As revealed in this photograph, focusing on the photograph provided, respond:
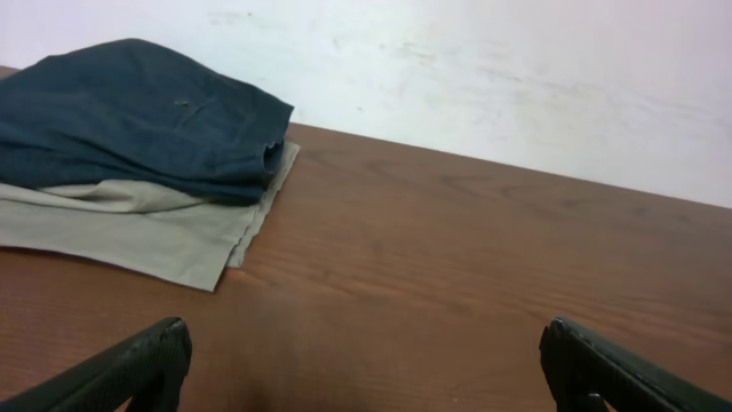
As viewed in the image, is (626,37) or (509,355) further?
(626,37)

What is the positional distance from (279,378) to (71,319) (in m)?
0.145

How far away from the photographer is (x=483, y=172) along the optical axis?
592 mm

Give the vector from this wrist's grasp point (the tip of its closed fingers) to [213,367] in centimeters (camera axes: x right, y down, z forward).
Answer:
(-10.1, 7.1, 14.5)

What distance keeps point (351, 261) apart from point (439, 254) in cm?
9.9

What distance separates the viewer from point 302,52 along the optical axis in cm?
52.9

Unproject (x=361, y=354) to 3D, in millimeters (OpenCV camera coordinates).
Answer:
(-5, 108, 273)

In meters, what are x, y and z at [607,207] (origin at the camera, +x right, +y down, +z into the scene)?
(0.377, 0.001, 0.582)

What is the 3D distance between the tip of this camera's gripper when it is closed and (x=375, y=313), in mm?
221

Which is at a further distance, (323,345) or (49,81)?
(49,81)

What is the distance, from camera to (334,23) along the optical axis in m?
0.510

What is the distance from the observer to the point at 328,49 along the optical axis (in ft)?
1.737

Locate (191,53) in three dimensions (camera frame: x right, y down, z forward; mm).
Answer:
(-254, -220, 527)

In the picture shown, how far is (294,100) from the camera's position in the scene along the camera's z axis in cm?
56.7

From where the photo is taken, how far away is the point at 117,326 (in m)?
0.249

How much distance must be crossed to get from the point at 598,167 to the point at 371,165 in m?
0.416

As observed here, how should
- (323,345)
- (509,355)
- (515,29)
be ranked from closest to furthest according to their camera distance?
(323,345)
(509,355)
(515,29)

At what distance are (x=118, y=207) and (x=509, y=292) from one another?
0.358m

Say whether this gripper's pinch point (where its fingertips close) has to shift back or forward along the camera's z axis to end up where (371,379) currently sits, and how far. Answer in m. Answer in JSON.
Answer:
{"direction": "forward", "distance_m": 0.163}

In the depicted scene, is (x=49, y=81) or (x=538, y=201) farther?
(x=538, y=201)

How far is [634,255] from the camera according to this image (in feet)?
1.562

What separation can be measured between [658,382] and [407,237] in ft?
1.120

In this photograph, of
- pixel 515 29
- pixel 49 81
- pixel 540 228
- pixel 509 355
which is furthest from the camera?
pixel 515 29

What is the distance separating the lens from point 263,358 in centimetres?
25.4

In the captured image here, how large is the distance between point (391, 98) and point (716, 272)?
1.644 ft

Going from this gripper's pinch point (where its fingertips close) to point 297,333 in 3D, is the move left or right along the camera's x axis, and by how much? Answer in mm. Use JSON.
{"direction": "left", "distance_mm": 52}

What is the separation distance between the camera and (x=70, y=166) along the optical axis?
28.5 cm
